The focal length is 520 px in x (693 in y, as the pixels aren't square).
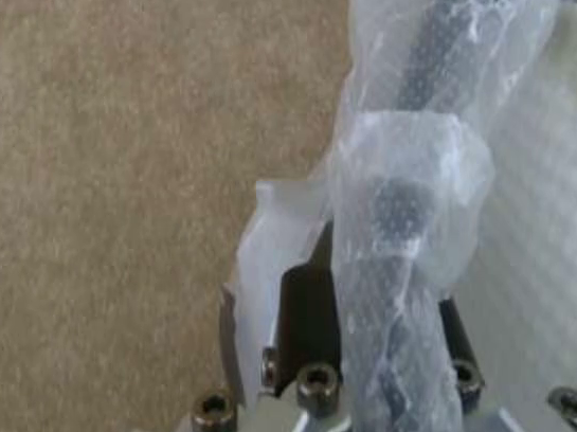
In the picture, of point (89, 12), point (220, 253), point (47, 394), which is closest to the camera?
point (47, 394)

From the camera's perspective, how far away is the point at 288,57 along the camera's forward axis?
51.3 cm

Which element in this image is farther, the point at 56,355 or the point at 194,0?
the point at 194,0

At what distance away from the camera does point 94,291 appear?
0.40m

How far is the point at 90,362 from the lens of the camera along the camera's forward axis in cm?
38.1

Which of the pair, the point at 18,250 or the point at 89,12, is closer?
the point at 18,250

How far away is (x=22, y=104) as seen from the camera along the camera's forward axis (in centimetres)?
46.0

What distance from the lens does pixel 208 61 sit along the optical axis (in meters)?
0.50

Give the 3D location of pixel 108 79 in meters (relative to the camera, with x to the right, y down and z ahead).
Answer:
(-0.163, -0.092, 0.480)

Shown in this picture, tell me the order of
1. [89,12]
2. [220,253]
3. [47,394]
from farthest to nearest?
1. [89,12]
2. [220,253]
3. [47,394]

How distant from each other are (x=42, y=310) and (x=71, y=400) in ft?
0.20

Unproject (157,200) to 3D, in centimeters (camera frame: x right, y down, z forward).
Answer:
(-11.0, -0.9, 43.8)

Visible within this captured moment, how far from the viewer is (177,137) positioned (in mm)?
464

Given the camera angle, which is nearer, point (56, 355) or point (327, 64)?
point (56, 355)

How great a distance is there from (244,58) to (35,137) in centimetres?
19.3

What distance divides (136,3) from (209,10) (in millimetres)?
70

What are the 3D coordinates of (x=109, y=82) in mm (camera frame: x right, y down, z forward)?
(-162, -91, 479)

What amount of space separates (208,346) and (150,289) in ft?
0.19

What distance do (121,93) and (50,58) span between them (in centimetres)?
7.0

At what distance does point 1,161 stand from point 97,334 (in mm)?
146

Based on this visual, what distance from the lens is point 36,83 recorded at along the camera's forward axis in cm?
47.0

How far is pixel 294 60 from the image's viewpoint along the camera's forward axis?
1.681ft

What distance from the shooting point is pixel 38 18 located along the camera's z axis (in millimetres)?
498
